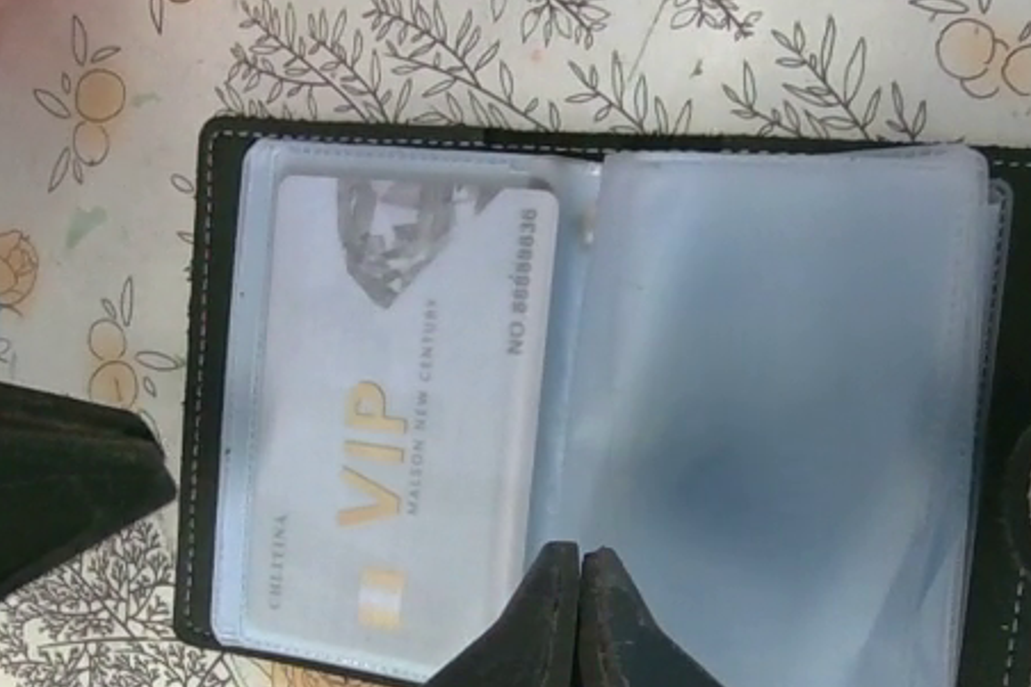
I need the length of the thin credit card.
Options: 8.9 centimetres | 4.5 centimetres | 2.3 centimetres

8.9 centimetres

